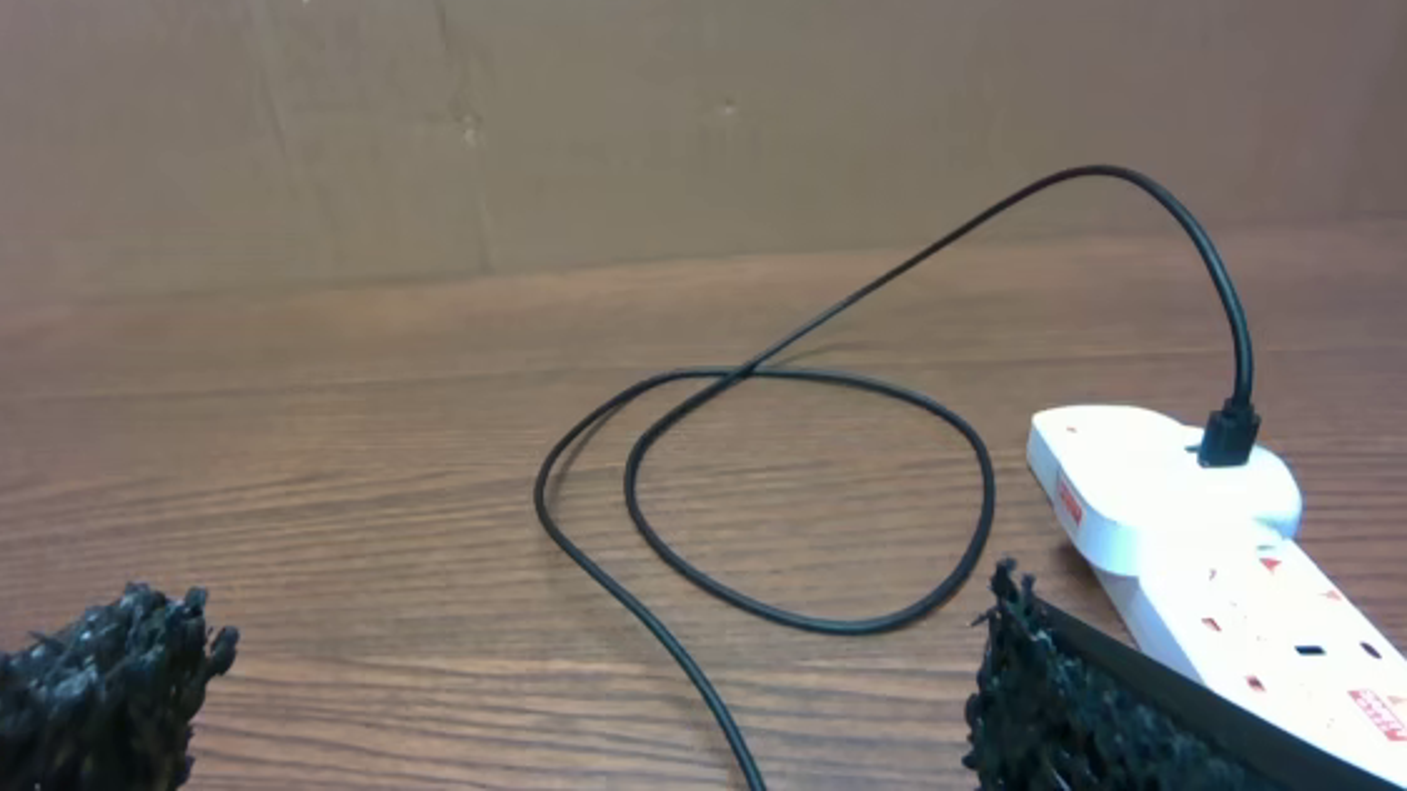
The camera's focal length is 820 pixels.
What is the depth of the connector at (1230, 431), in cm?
28.6
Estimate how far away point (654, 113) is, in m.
0.585
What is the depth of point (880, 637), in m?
0.304
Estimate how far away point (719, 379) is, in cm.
47.5
